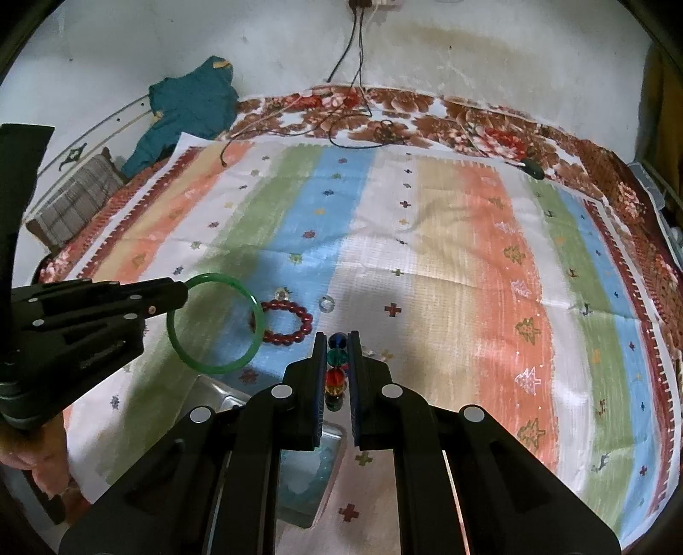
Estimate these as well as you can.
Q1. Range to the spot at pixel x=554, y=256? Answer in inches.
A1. Maybe 13.9in.

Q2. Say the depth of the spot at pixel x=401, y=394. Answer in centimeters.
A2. Somewhere near 7.5cm.

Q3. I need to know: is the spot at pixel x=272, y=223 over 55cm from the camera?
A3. no

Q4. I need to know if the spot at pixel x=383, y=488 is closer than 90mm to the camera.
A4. no

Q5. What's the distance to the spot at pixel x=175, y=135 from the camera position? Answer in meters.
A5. Looks like 0.648m.

